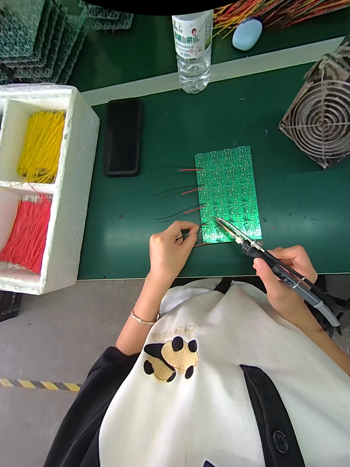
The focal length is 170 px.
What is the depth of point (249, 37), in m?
0.319
